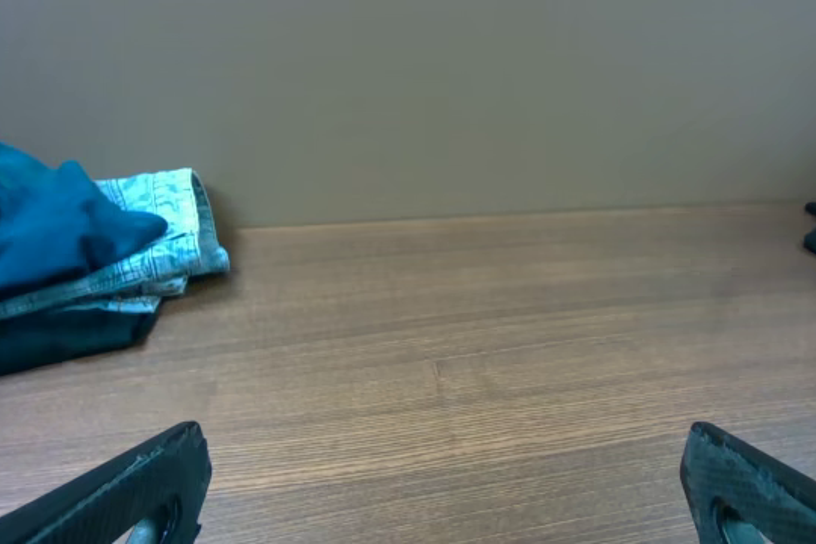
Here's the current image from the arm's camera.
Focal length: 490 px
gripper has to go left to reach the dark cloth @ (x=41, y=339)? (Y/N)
Y
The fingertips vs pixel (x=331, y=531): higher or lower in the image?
higher
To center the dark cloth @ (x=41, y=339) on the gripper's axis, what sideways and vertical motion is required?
304 mm to the left / 131 mm down
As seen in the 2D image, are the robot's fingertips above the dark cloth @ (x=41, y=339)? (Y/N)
N
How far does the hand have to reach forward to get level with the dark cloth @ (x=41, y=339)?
231 mm
